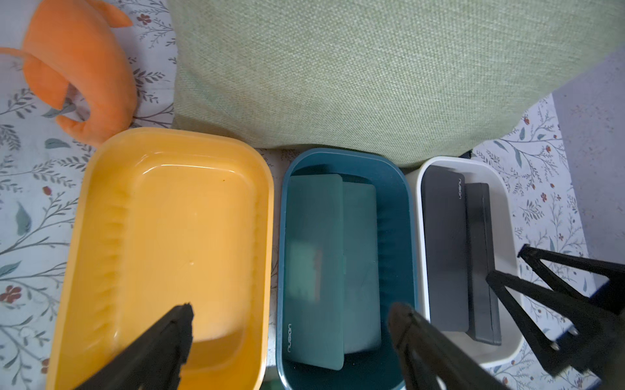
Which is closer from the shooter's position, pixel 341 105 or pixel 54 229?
pixel 341 105

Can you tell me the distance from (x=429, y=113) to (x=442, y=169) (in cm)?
13.4

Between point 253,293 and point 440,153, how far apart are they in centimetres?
28.1

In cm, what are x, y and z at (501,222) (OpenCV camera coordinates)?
(29.1, 3.8, 30.9)

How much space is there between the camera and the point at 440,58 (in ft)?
0.49

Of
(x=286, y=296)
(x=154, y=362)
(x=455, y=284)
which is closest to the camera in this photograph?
(x=154, y=362)

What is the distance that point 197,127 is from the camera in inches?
9.80

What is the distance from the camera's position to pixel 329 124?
21.1 cm

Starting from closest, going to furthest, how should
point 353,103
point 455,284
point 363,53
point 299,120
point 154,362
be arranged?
point 154,362 → point 363,53 → point 353,103 → point 299,120 → point 455,284

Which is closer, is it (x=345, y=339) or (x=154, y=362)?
(x=154, y=362)

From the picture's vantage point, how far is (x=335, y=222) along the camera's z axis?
0.25 metres

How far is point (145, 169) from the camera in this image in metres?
0.24

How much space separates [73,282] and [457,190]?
0.42 metres

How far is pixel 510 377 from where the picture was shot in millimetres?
357

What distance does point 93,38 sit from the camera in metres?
0.21

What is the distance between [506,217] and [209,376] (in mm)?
420

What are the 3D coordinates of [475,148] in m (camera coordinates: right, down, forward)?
(0.336, -0.079, 0.411)

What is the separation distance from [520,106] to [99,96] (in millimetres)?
407

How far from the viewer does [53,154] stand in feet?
0.76

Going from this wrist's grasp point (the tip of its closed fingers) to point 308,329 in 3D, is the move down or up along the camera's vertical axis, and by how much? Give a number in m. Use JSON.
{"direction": "down", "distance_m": 0.086}

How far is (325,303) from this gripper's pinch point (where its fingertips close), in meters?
0.15

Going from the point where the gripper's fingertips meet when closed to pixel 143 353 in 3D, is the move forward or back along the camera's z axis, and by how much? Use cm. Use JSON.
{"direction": "back", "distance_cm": 2.6}

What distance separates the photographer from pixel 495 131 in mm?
243

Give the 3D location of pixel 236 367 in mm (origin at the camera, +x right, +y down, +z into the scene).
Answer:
(-62, 168, 225)

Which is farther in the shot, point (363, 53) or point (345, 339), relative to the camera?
point (345, 339)

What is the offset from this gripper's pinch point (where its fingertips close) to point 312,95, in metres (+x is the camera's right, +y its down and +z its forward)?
(0.013, -0.125, 0.084)

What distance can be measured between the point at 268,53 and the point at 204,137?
10.2 centimetres
